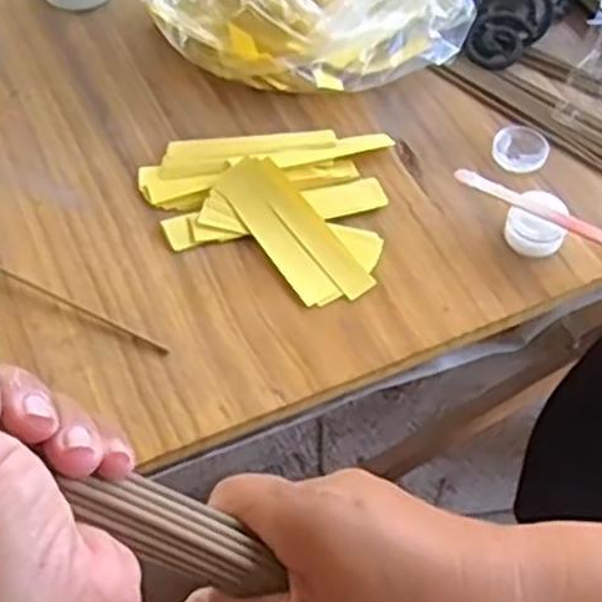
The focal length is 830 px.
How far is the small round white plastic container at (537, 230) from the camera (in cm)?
52.4
